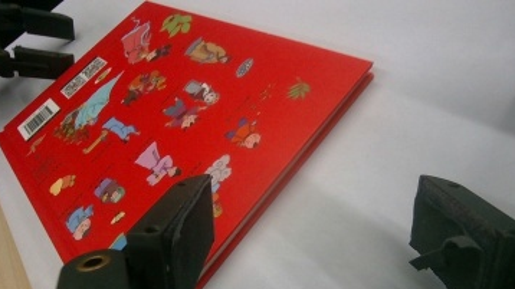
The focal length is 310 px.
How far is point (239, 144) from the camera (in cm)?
16.1
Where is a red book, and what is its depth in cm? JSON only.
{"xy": [158, 121], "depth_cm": 19.2}
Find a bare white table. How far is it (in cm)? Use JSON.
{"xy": [413, 117], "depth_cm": 14.6}
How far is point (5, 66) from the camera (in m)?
0.25
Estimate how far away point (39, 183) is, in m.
0.20
